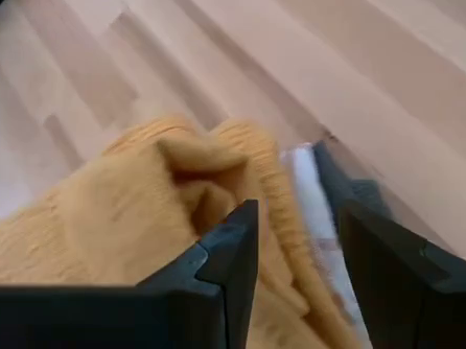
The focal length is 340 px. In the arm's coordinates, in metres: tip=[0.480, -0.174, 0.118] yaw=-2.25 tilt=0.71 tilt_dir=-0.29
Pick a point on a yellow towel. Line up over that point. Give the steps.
Yellow towel: at (120, 217)
Going straight down, the gripper lands at: (342, 240)
Gap right in the picture: about -0.096 m
Gap up in the picture: about 0.007 m
Picture right, in the arm's axes = (cos(yaw), sin(yaw)) = (cos(-2.25), sin(-2.25)) = (-0.628, -0.778)
Picture up, in the arm's axes = (-sin(yaw), cos(yaw)) = (0.778, -0.628)
Move = gap right * picture right + gap up * picture up = -0.096 * (-0.628, -0.778) + 0.007 * (0.778, -0.628) = (0.066, 0.070) m
Goal = tip + move = (0.480, -0.174) + (0.066, 0.070) = (0.546, -0.104) m
Length of the move = sqrt(0.066^2 + 0.070^2) = 0.096 m
Lined up before moving (within 0.02 m)? 0.096 >= 0.02, so no
